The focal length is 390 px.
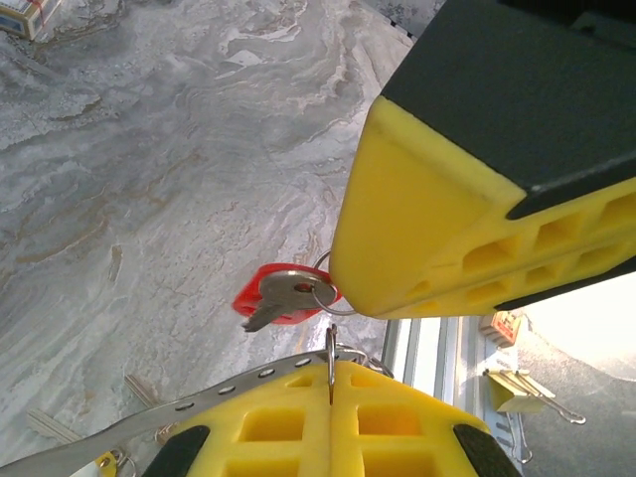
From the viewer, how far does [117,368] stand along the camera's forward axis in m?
0.217

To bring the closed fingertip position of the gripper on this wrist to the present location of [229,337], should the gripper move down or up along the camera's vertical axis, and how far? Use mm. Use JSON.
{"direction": "down", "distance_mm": 28}

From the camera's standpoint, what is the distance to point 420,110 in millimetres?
67

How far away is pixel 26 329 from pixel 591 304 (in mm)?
526

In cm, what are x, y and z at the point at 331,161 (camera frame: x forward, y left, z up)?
(36.4, -0.8, 7.2)

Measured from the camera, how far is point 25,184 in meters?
0.237

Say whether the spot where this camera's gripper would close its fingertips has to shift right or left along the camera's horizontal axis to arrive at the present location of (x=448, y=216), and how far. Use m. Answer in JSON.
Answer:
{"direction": "right", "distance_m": 0.018}

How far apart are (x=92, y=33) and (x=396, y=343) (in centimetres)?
34.5

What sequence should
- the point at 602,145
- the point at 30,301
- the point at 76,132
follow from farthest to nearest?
the point at 76,132 > the point at 30,301 > the point at 602,145

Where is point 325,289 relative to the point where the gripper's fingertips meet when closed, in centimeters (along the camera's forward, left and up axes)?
(2.5, 0.1, 2.0)

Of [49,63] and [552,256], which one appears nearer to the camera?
[552,256]

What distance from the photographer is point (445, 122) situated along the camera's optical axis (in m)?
0.064

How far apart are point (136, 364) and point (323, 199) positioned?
191 millimetres

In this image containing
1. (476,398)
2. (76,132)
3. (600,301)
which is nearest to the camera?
(76,132)

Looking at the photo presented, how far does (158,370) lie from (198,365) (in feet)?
0.074

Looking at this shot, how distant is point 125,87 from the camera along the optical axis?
30.0cm

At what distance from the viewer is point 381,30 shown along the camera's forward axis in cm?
51.4

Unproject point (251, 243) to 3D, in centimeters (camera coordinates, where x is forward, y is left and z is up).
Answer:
(28.9, 5.2, -0.4)

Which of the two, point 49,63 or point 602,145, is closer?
point 602,145

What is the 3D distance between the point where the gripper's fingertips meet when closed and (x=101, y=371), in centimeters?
17.6

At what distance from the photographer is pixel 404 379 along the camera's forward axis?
0.296m

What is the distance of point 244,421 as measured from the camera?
68 millimetres

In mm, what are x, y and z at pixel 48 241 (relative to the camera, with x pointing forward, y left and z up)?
(229, 163, -2)

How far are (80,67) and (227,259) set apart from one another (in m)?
0.185

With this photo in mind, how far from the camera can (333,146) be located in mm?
374

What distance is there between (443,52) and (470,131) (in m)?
0.019

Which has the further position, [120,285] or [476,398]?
[476,398]
